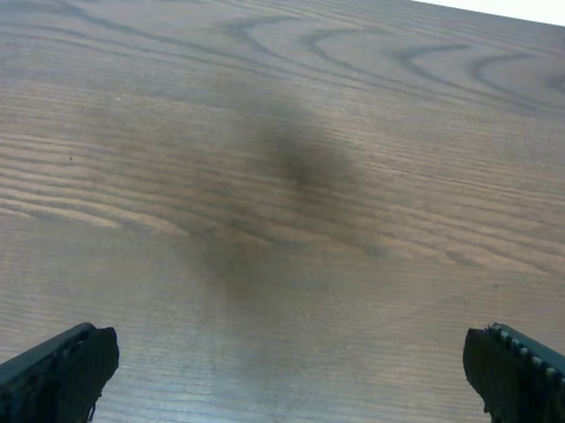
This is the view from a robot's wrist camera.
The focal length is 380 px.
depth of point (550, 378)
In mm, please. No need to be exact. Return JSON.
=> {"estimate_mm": 68}
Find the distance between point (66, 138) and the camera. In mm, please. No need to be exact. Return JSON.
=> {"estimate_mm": 369}
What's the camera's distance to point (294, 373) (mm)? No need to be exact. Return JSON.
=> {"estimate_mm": 309}
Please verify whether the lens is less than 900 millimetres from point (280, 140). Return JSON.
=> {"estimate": true}
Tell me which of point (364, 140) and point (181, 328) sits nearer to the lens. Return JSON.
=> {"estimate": "point (181, 328)"}
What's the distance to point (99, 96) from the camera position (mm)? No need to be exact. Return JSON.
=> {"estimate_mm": 389}
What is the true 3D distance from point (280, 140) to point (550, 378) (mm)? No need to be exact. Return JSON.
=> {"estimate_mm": 341}
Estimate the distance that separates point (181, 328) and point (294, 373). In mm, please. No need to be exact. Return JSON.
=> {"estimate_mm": 99}
